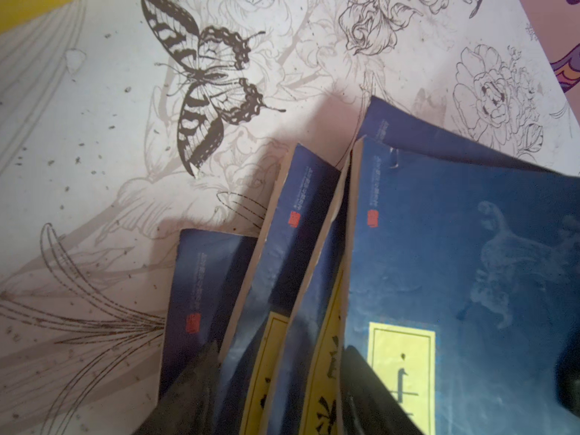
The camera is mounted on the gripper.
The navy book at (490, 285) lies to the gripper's right.
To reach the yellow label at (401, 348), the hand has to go right.
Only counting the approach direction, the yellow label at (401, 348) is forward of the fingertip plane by 0.6 cm.
